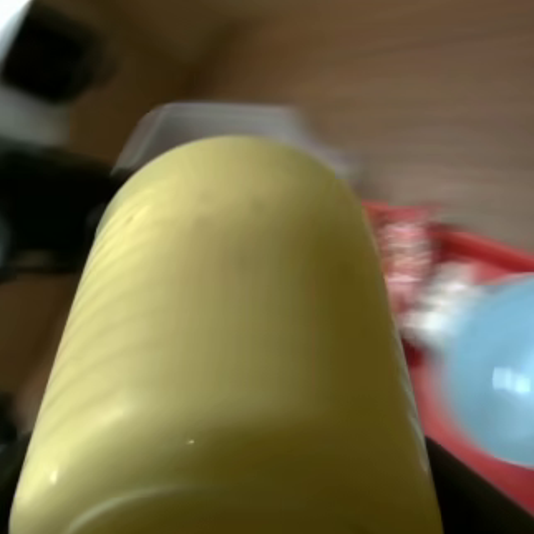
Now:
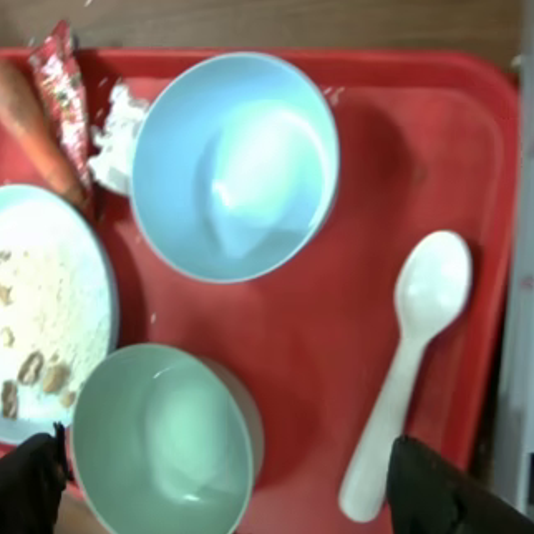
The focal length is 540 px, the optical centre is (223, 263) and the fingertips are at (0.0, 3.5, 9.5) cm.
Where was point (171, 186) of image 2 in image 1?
[477, 358]
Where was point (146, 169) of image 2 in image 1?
[461, 338]
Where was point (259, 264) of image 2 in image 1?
[532, 455]
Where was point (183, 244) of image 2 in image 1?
[467, 408]
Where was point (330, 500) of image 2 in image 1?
out of view
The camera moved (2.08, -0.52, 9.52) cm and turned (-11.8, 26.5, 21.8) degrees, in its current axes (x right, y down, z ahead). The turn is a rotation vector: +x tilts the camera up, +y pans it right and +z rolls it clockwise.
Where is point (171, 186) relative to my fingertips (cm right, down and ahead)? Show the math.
Match in image 1: (477, 358)
Lens distortion: small
Corrected for the turn = (477, 358) rotated by (11.8, -26.5, -21.8) degrees = (210, 197)
Shift in x = 210 − 171 = 39 px
Pixels from centre = 210 − 223 = -13 px
Depth = (focal length × move right − pixels from centre × move ahead) / shift = (540 × 2.08 − (-13) × 9.52) / 39 = (1123.2 − (-123.76)) / 39 = 1246.96 / 39 = 32.0 cm
Right of the camera = (x − centre x) × depth / focal length = (171 − 223) × 32.0 / 540 = -3.1 cm
Down from the camera = (y − centre y) × depth / focal length = (186 − 263) × 32.0 / 540 = -4.6 cm
Offset = (right, down, depth) − fingertips = (-3.1, -4.6, 32.0) − (0.0, 3.5, 9.5) = (-3.1, -8.1, 22.5) cm
Between the fingers? no
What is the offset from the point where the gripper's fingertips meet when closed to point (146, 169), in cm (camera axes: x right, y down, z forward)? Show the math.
Match in image 1: (461, 338)
Lens distortion: small
Corrected for the turn = (461, 338) rotated by (11.8, -26.5, -21.8) degrees = (192, 185)
Shift in x = 192 − 146 = 46 px
Pixels from centre = 192 − 223 = -31 px
Depth = (focal length × move right − pixels from centre × move ahead) / shift = (540 × 2.08 − (-31) × 9.52) / 46 = (1123.2 − (-295.12)) / 46 = 1418.32 / 46 = 30.8 cm
Right of the camera = (x − centre x) × depth / focal length = (146 − 223) × 30.8 / 540 = -4.4 cm
Down from the camera = (y − centre y) × depth / focal length = (169 − 263) × 30.8 / 540 = -5.4 cm
Offset = (right, down, depth) − fingertips = (-4.4, -5.4, 30.8) − (0.0, 3.5, 9.5) = (-4.4, -8.9, 21.3) cm
Between the fingers? no
